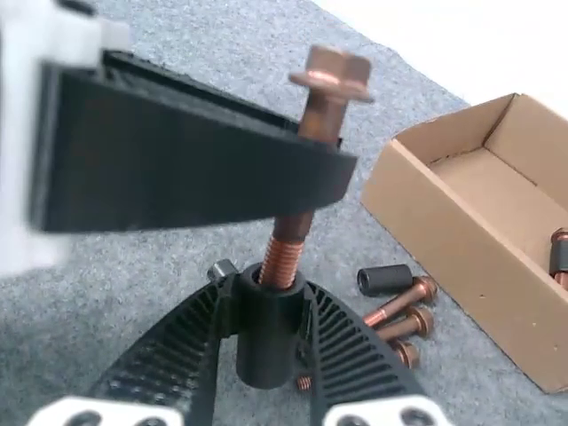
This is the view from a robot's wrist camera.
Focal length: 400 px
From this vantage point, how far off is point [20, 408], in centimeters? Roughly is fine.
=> 20
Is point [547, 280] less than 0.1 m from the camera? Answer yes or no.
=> No.
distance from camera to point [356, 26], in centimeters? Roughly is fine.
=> 55
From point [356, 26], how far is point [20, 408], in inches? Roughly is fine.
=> 22
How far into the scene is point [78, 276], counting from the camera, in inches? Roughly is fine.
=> 10
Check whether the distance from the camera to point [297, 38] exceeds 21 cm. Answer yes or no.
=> Yes.
